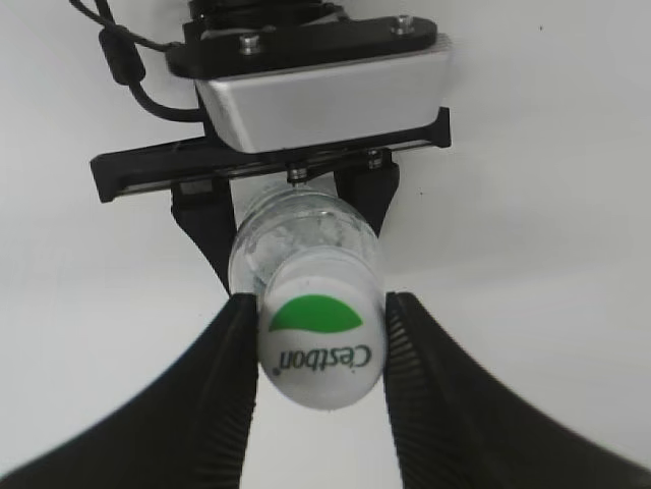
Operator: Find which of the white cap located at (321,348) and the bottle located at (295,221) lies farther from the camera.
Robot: the bottle
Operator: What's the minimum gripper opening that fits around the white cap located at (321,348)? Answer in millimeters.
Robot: approximately 26 millimeters
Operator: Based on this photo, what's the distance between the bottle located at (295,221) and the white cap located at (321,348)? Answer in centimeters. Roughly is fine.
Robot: approximately 7 centimeters
